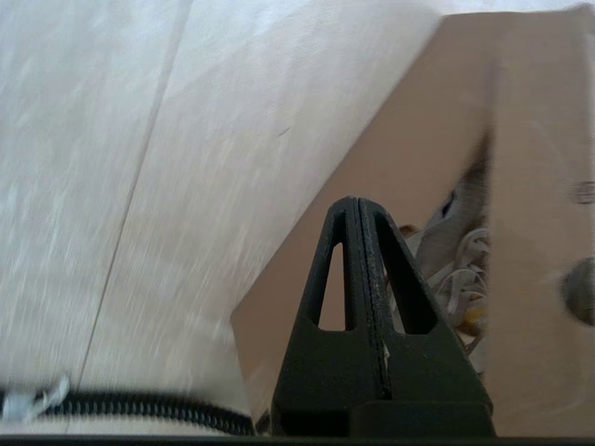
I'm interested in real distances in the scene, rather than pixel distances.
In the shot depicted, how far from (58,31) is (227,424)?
0.340 meters

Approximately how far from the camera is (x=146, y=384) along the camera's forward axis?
1.254 ft

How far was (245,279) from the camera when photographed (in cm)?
37.4

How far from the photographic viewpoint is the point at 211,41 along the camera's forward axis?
293mm

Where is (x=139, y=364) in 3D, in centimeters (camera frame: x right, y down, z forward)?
(-14.4, 12.9, 37.2)

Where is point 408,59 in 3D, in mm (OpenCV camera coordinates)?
(96, -142, 344)

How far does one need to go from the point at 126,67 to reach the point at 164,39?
0.033 metres

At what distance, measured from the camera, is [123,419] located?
380 millimetres

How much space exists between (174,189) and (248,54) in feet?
0.387

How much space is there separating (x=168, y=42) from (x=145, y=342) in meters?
0.251

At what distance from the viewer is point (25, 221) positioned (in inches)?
11.73

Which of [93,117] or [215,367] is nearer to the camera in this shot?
[93,117]

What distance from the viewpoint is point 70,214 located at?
1.002 feet

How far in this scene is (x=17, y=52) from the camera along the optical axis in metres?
0.262

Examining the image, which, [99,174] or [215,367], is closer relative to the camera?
[99,174]

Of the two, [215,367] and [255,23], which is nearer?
[255,23]

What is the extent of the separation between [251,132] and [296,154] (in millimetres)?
43

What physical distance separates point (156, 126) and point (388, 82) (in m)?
0.194

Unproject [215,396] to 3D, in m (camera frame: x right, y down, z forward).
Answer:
(-0.084, 0.177, 0.412)

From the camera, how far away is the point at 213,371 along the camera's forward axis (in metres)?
0.401

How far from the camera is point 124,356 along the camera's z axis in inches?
14.34
